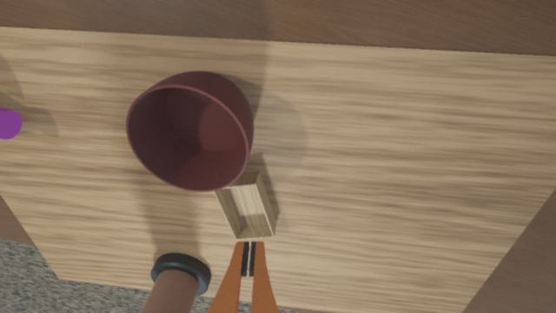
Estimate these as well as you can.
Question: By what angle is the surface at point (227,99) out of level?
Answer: around 89°

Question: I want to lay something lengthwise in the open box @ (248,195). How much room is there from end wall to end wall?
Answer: around 0.081 m

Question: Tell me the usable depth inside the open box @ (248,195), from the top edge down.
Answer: around 0.021 m

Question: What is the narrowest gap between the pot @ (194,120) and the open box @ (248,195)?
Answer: around 0.027 m

